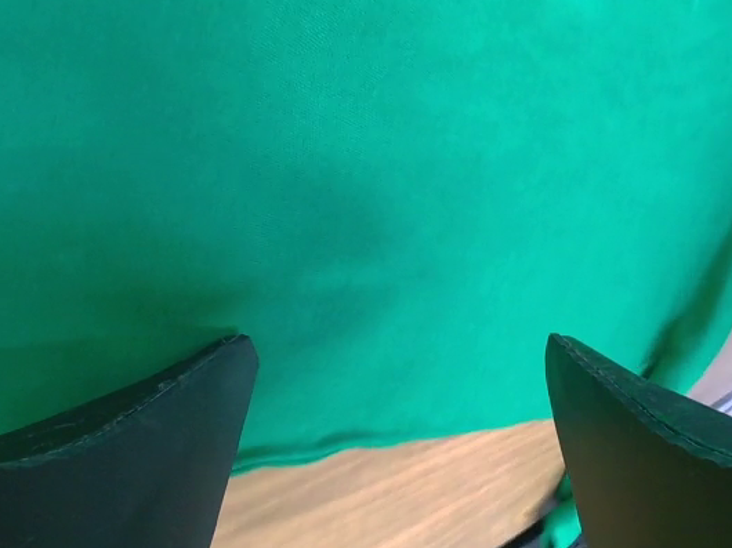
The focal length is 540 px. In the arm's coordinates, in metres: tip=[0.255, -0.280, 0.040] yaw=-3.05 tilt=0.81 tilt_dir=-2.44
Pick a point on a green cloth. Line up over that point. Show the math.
Green cloth: at (392, 163)
Going straight down, the gripper lands at: (341, 310)
Gap right in the image ≈ 0.019 m
Gap up in the image ≈ 0.043 m
Image right, in the arm's axes = (cos(yaw), sin(yaw)) = (cos(-3.05), sin(-3.05)) = (-0.996, -0.091)
Image up, in the arm's axes = (-sin(yaw), cos(yaw)) = (0.091, -0.996)
Move = gap right · image right + gap up · image up = 0.019 · (-0.996, -0.091) + 0.043 · (0.091, -0.996) = (-0.015, -0.045) m
Target = tip + move = (0.255, -0.280) + (-0.015, -0.045) = (0.240, -0.325) m
Length of the move = √((-0.015)² + (-0.045)²) = 0.047 m
Already lined up (within 0.02 m)? 0.047 ≥ 0.02, so no
